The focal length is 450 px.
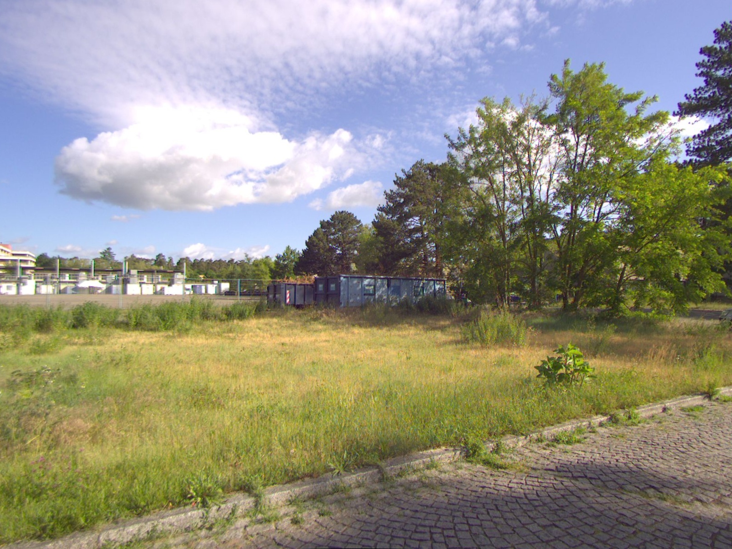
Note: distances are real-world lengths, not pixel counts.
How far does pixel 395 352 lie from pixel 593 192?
12245 millimetres

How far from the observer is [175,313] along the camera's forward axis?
13960 millimetres

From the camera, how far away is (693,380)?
715 centimetres

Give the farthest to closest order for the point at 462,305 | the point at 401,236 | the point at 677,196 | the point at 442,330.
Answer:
the point at 401,236, the point at 462,305, the point at 677,196, the point at 442,330

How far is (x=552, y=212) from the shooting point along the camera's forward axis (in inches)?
704

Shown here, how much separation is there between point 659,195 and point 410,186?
47.3 meters

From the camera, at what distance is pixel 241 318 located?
15.7 meters

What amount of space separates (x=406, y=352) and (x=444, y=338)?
2581 mm

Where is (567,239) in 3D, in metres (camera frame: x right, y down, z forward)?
(8.71, -1.46, 19.67)

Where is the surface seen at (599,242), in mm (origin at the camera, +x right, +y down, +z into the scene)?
(7911, -1040, 15401)

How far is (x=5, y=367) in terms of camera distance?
7.46 metres

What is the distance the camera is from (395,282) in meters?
22.1

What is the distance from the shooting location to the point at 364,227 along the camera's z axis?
2995 inches

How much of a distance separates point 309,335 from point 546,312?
9565 millimetres

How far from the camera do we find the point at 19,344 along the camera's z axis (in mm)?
10309

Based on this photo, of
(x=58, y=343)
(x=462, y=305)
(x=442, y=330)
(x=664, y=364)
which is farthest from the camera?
(x=462, y=305)

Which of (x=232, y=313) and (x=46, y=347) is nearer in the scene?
(x=46, y=347)

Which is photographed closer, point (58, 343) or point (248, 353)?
point (248, 353)

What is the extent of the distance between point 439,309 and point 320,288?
224 inches

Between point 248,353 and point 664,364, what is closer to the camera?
point 664,364

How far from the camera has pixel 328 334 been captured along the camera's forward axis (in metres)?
13.0

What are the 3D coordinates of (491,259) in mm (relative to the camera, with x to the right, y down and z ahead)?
(5232, -611, 18931)

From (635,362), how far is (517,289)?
416 inches
